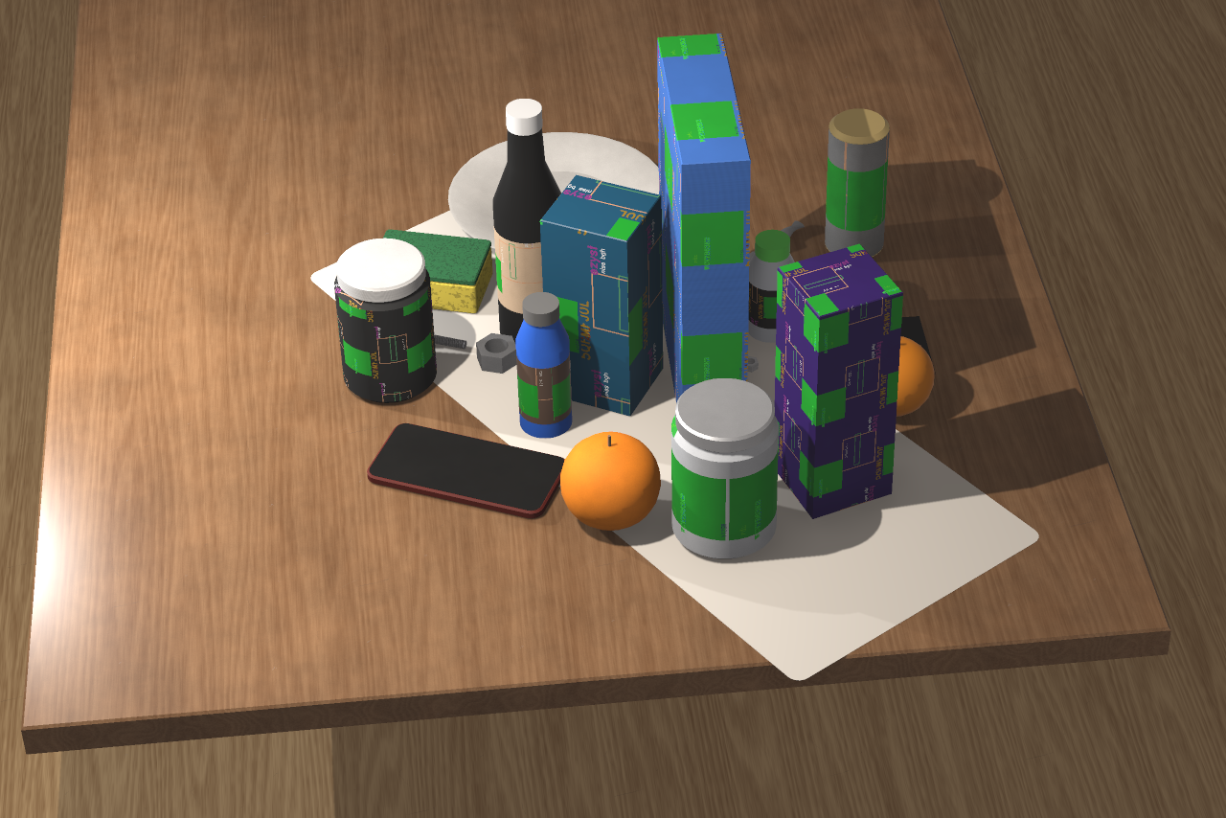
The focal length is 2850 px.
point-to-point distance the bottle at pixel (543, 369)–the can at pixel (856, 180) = 0.36 metres
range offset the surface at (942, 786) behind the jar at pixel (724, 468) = 0.92 metres
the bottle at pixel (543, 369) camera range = 2.33 metres
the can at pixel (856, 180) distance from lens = 2.50 metres
